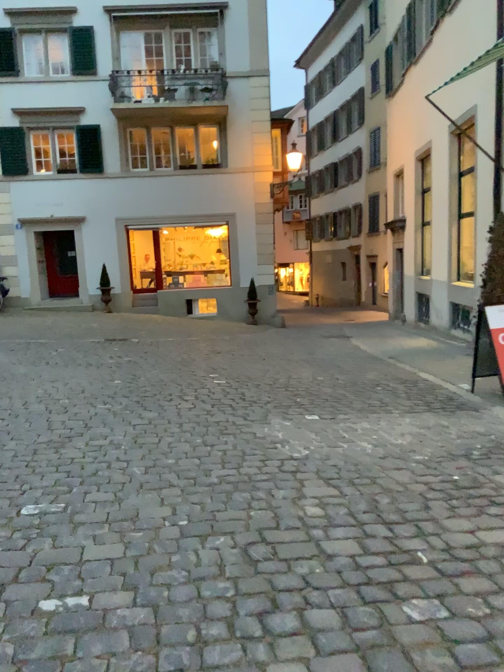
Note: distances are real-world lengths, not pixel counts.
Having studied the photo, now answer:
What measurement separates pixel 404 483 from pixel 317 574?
127 centimetres

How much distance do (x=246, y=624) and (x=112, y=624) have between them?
0.49 meters

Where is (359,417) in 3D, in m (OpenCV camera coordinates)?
(0.97, 0.80, 4.97)

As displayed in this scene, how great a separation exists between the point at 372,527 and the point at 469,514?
1.95ft

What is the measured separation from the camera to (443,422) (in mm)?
4836

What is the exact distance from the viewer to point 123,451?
3.94 meters

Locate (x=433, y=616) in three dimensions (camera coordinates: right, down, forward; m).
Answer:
(0.68, 1.08, 2.07)

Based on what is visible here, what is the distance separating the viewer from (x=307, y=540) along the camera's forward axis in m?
2.65

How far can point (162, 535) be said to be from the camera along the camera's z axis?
8.87 feet

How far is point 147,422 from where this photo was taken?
15.4ft

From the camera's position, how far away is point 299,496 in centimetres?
319

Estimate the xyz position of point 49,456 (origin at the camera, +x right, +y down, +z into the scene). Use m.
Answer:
(-1.38, 0.88, 3.81)

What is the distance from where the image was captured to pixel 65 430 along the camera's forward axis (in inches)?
173

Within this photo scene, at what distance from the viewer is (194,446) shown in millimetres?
4094

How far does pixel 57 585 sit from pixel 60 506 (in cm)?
81

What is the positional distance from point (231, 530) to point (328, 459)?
1270mm

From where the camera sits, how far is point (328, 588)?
2.25 metres
